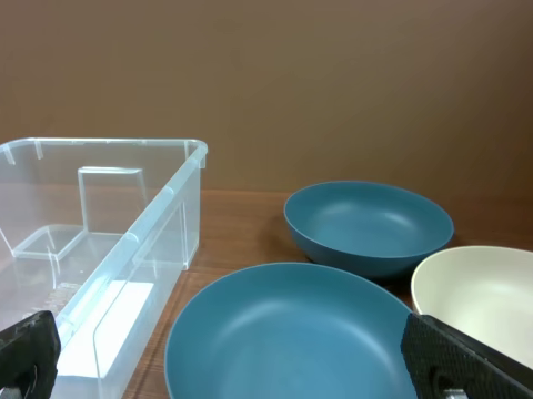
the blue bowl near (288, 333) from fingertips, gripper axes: 2 inches right, then 7 inches down, then 7 inches forward.
